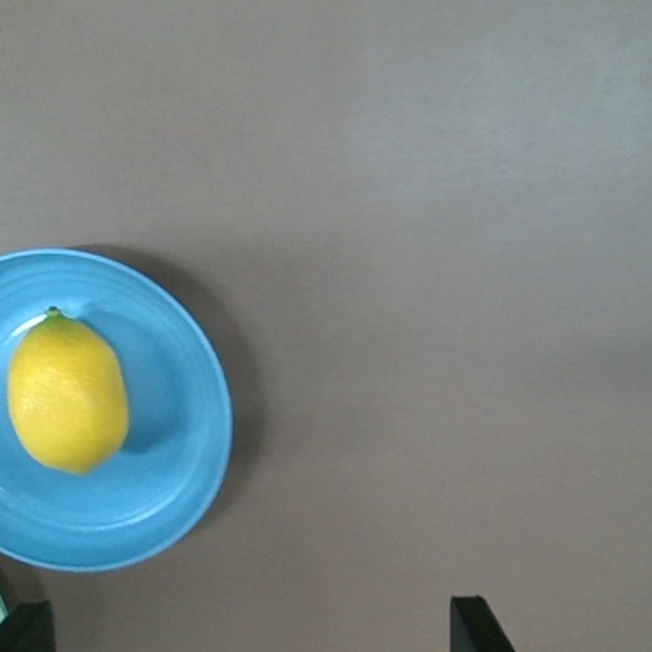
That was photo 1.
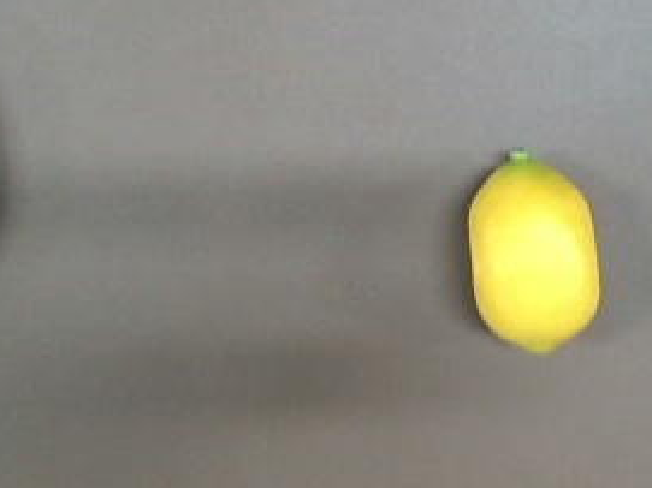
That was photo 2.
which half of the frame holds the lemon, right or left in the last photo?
right
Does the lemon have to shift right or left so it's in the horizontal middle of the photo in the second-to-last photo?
right
